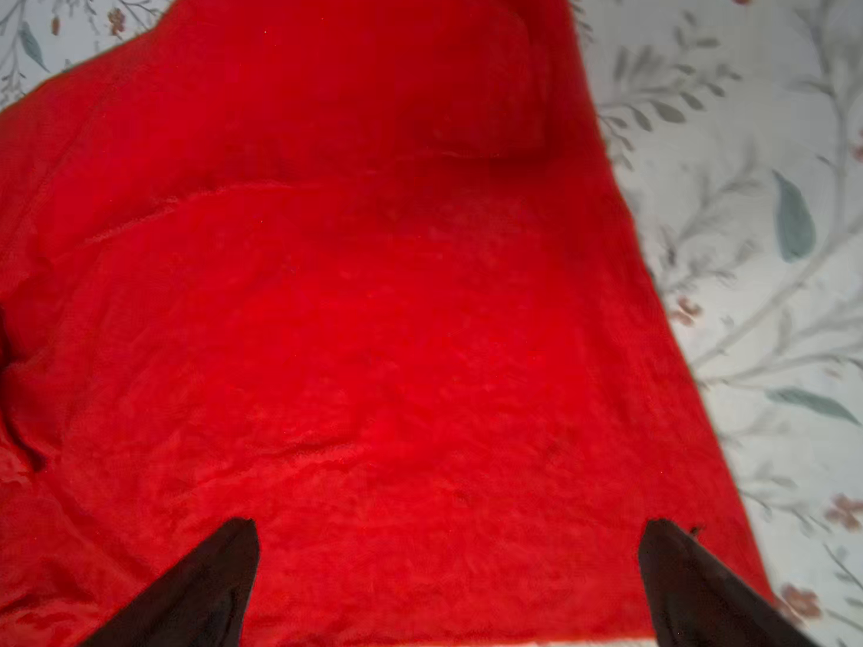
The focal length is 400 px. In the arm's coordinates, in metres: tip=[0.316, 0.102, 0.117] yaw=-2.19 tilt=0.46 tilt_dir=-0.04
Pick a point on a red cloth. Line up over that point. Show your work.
Red cloth: pixel (279, 291)
Spot straight below the gripper: (503, 402)
Gap right in the image ~ -0.125 m
Gap up in the image ~ 0.051 m
Image right, in the arm's axes = (cos(yaw), sin(yaw)) = (cos(-2.19), sin(-2.19)) = (-0.580, -0.814)
Image up, in the arm's axes = (-sin(yaw), cos(yaw)) = (0.814, -0.580)
Move = gap right * image right + gap up * image up = -0.125 * (-0.580, -0.814) + 0.051 * (0.814, -0.580) = (0.114, 0.072) m
New position = tip + move = (0.316, 0.102) + (0.114, 0.072) = (0.430, 0.174) m
Length of the move = sqrt(0.114**2 + 0.072**2) = 0.135 m
Already lined up (within 0.02 m)? 0.135 >= 0.02, so no
